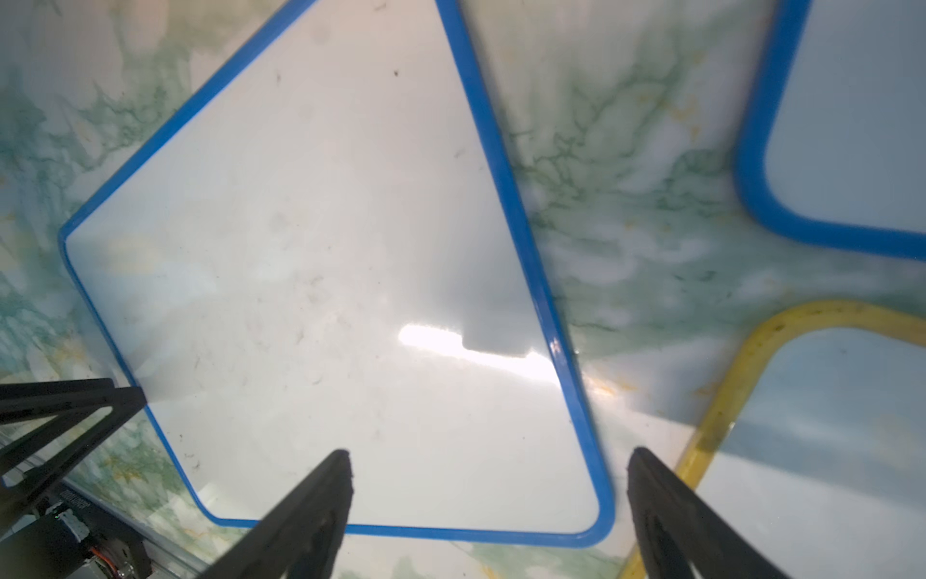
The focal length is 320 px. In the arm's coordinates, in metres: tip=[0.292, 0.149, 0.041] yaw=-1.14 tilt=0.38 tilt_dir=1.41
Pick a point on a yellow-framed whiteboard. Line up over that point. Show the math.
Yellow-framed whiteboard: pixel (826, 425)
Spot straight below the gripper: (503, 403)
Offset right in the picture ≈ 0.094 m
Offset up in the picture ≈ 0.015 m (as if seen from straight overhead; perspective puts the point's pixel below the landing spot)
Picture right, in the arm's axes = (cos(yaw), sin(yaw)) = (cos(-1.14), sin(-1.14)) = (0.418, -0.909)
Picture up, in the arm's axes = (-sin(yaw), cos(yaw)) = (0.909, 0.418)
Move = offset right · picture right + offset up · picture up = 0.094 · (0.418, -0.909) + 0.015 · (0.909, 0.418) = (0.053, -0.079) m
New position = tip + move = (0.292, 0.149) + (0.053, -0.079) = (0.345, 0.070) m
Distance to move = √(0.053² + (-0.079)²) = 0.095 m
Lined up already (within 0.02 m)? 0.095 ≥ 0.02, so no
